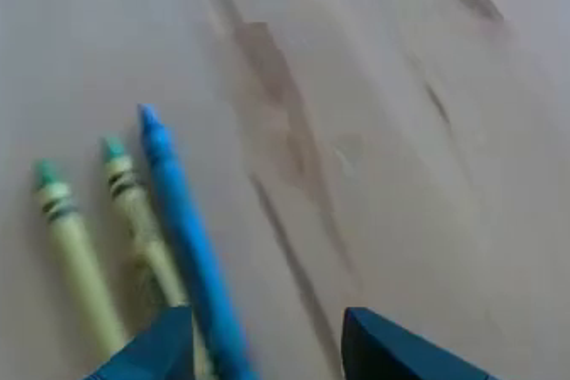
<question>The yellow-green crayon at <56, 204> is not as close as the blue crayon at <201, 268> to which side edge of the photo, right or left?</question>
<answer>right</answer>
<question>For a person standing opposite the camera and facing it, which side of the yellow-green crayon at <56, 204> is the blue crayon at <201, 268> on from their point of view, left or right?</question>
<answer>left</answer>
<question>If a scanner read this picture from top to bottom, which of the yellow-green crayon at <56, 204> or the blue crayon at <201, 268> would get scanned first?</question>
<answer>the yellow-green crayon</answer>
